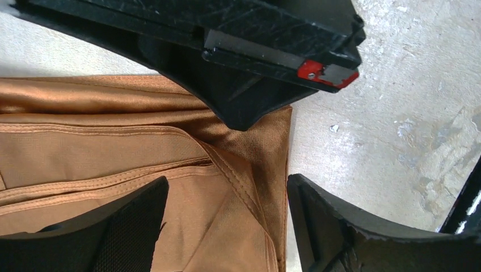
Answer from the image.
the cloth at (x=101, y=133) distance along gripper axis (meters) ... 0.038
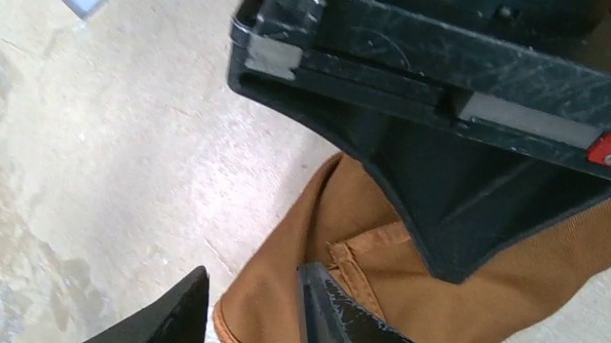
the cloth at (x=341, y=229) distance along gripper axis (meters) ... 0.029
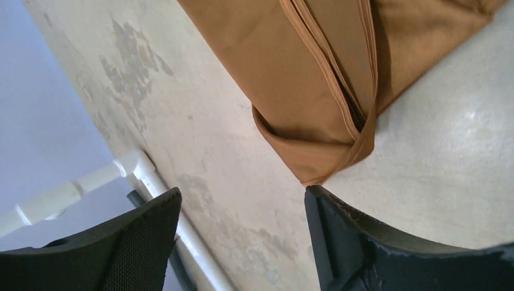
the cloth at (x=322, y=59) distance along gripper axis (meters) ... 0.088
